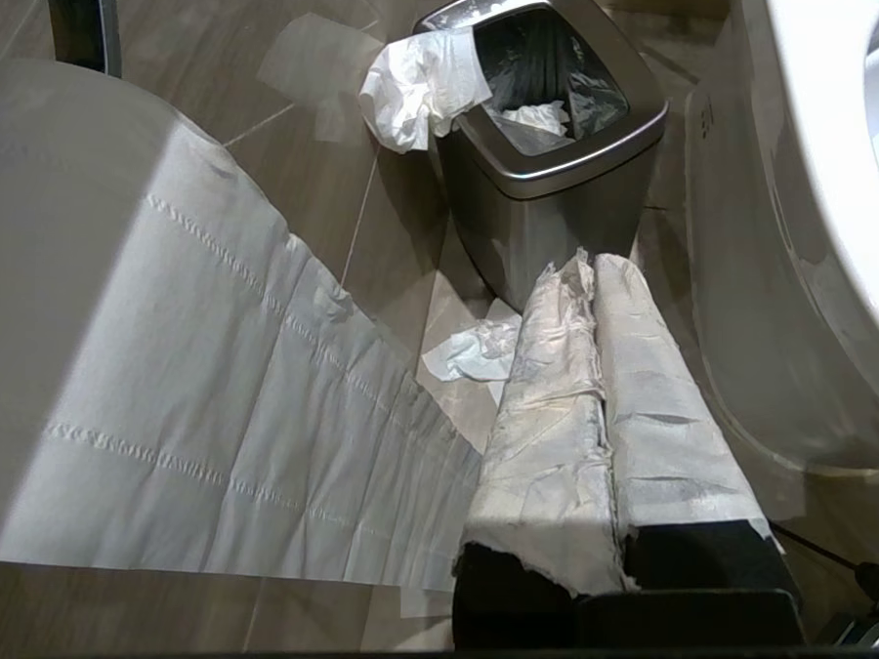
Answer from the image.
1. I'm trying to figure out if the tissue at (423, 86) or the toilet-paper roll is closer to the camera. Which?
the toilet-paper roll
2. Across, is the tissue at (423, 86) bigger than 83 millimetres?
yes
